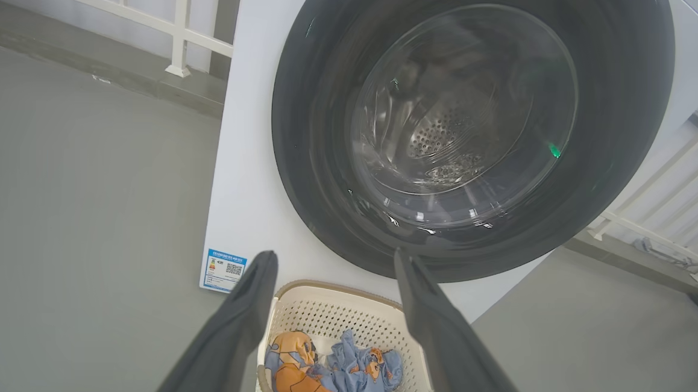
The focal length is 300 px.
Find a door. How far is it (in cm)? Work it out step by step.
Position in the image: (309, 175)
Endpoints: (272, 138), (655, 138)
Size in the image = 655 - 272 = 383 px
Physical size ≈ 46.2 cm
Distance from the camera = focal length × physical size / size in the image = 300 × 46.2 / 383 = 36.2 cm
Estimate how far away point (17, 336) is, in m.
0.41
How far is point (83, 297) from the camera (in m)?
0.49
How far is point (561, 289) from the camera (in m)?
1.14
